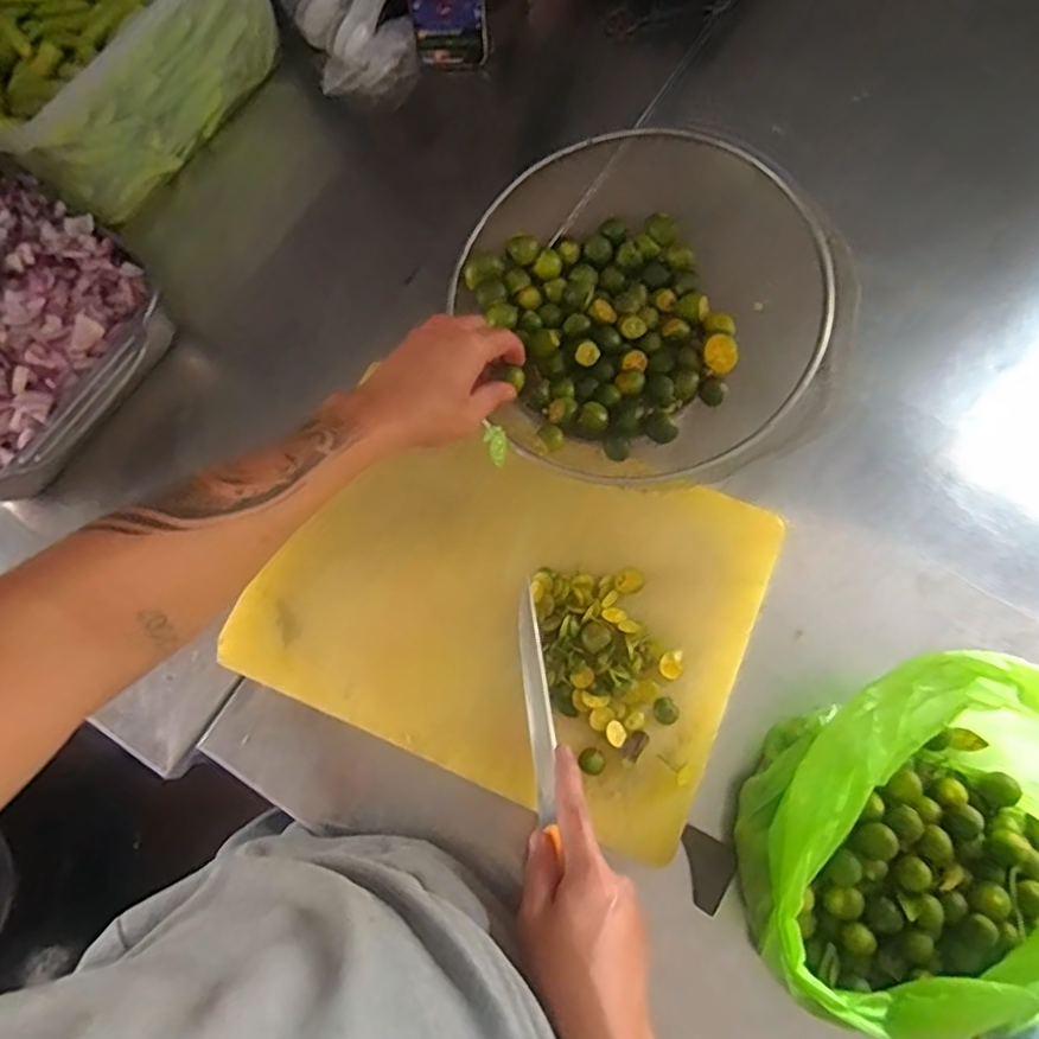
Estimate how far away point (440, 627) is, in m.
0.56
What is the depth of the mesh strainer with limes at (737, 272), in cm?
59.1
